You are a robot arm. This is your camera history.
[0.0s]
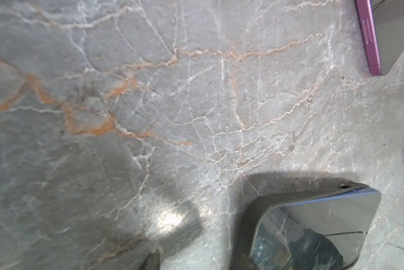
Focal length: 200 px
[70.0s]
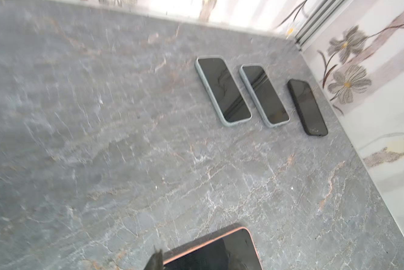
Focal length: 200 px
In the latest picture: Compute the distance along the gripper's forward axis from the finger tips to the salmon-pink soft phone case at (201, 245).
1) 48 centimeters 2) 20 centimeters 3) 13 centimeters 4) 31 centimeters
3)
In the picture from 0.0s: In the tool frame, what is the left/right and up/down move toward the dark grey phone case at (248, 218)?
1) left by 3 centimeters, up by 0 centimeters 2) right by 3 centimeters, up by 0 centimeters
2)
